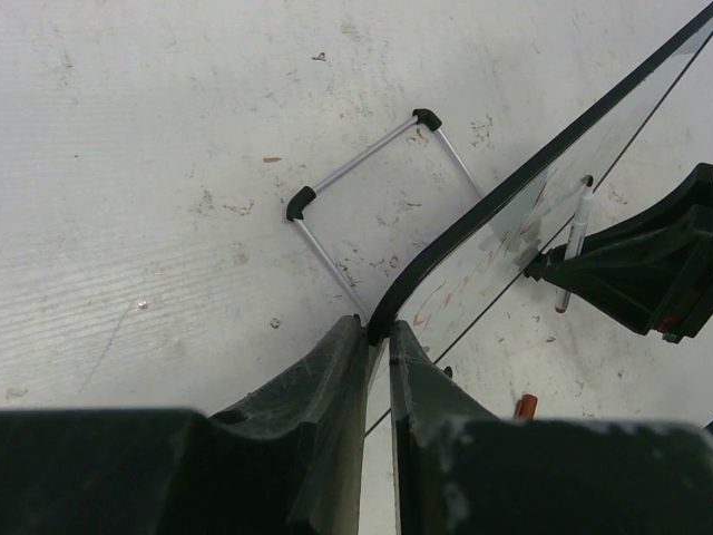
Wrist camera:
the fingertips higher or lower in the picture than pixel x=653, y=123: lower
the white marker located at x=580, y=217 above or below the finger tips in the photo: above
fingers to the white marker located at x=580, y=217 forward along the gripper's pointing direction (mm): 162
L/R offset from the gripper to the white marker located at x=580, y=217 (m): right 0.13
